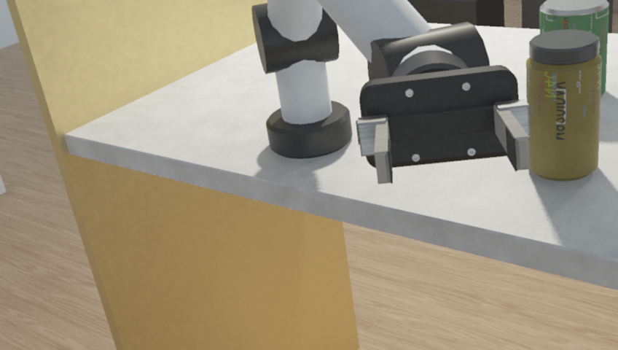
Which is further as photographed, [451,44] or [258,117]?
[258,117]

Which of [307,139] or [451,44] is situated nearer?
[451,44]

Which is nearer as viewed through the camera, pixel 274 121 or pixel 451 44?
pixel 451 44

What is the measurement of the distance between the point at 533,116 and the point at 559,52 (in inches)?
2.67

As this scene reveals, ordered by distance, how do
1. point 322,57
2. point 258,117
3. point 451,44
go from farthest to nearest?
point 258,117
point 322,57
point 451,44

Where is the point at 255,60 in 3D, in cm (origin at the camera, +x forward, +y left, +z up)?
(119.5, 8.5, 18.1)

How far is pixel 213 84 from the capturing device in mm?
1116

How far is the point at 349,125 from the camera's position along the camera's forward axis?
0.853 m

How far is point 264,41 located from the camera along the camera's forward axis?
782mm

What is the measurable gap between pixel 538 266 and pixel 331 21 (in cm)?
32.9

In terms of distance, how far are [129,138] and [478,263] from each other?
4.104 ft

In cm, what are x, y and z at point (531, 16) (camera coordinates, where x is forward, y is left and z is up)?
(284.0, -83.9, 59.7)

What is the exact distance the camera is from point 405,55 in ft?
1.912

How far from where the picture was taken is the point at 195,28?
1172mm

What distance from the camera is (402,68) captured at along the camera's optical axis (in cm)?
51.8

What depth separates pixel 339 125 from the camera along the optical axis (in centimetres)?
83.4

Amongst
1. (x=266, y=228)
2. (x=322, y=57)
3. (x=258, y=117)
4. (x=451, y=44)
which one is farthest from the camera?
(x=266, y=228)

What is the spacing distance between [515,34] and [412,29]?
1.914 feet

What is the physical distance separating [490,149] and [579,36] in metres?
0.275

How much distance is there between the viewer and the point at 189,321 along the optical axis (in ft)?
4.174

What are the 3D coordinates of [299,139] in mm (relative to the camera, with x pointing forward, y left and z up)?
(825, 11, 39)

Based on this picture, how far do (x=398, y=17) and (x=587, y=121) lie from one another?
20.9 centimetres

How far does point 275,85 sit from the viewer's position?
3.527ft
